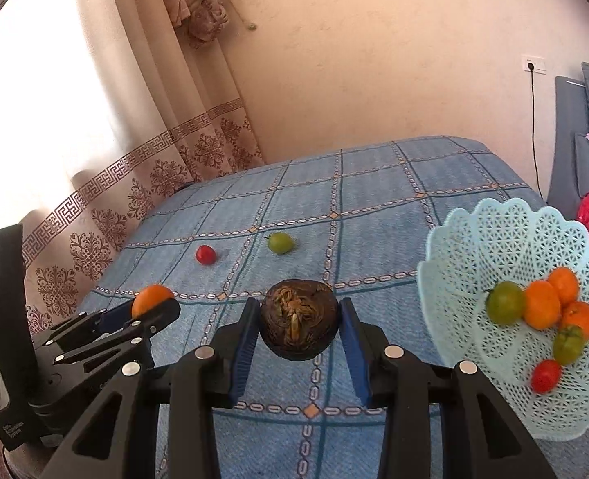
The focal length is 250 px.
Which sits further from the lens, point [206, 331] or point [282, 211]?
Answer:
Point [282, 211].
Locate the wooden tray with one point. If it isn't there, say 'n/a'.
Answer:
n/a
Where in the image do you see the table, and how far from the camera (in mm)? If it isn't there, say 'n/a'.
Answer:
[382, 203], 334 millimetres
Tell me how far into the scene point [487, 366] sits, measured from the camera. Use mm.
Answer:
124 millimetres.
